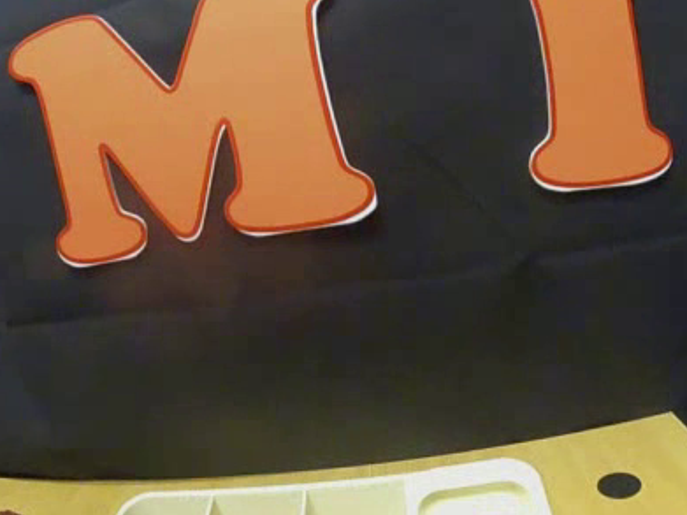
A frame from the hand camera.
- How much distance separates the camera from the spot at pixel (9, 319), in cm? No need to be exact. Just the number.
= 62
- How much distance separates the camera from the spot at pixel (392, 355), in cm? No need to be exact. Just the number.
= 61
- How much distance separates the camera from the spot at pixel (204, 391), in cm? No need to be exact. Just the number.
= 64
